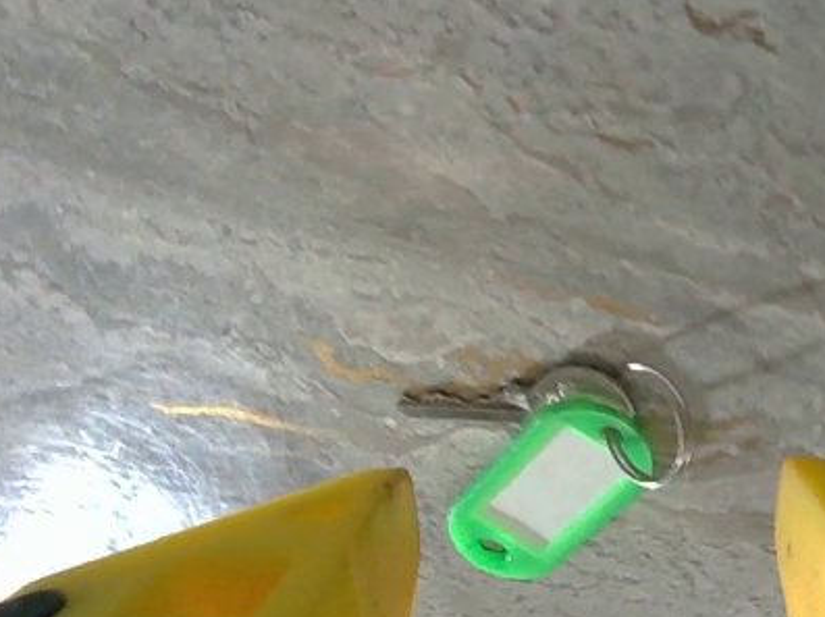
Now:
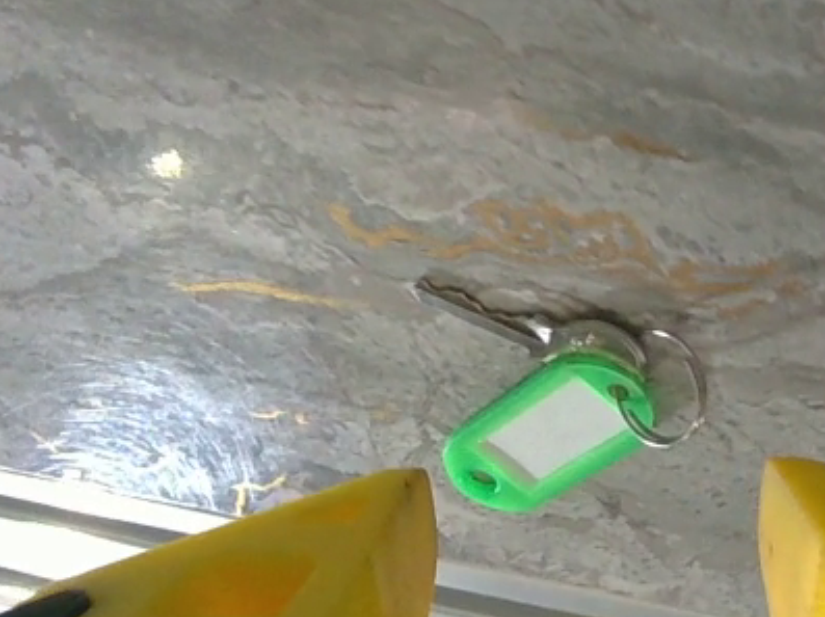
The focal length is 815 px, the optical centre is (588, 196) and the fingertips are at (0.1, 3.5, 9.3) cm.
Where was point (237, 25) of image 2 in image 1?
[235, 177]
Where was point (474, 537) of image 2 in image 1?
out of view
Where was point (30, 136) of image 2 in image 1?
[23, 261]
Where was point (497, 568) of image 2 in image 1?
out of view
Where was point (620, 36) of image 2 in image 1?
[597, 211]
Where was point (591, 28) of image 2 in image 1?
[570, 202]
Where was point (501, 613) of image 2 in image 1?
out of view
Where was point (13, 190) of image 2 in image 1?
[2, 309]
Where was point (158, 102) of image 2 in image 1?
[153, 239]
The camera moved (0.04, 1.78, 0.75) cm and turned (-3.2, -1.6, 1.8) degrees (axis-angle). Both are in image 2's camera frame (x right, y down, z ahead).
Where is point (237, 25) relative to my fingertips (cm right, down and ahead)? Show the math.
Match in image 1: (235, 177)
Lens distortion: small
Corrected for the turn = (235, 177) rotated by (3.2, 1.6, -1.8) degrees = (260, 142)
Shift in y = 142 − 25 = 117 px
Pixels from centre = 142 − 196 = -54 px
Depth = (focal length × move down − pixels from centre × move ahead) ÷ shift = (815 × 1.78 − (-54) × 0.75) ÷ 117 = (1450.7 − (-40.5)) ÷ 117 = 1491.2 ÷ 117 = 12.7 cm
Right of the camera = (x − centre x) × depth ÷ focal length = (237 − 588) × 12.7 ÷ 815 = -5.5 cm
Down from the camera = (y − centre y) × depth ÷ focal length = (25 − 196) × 12.7 ÷ 815 = -2.7 cm
Offset = (right, down, depth) − fingertips = (-5.5, -2.7, 12.7) − (0.1, 3.5, 9.3) = (-5.6, -6.2, 3.4) cm
Between the fingers? no
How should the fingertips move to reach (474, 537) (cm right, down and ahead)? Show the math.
Match in image 1: out of view, so can't triangulate
Estimated depth ≈ 16.9 cm
Right of the camera = (x − centre x) × depth ÷ focal length = (474 − 588) × 16.9 ÷ 815 = -2.4 cm
Down from the camera = (y − centre y) × depth ÷ focal length = (537 − 196) × 16.9 ÷ 815 = 7.1 cm
Offset = (right, down, depth) − fingertips = (-2.4, 7.1, 16.9) − (0.1, 3.5, 9.3) = (-2.5, 3.6, 7.6) cm
Between the fingers? no
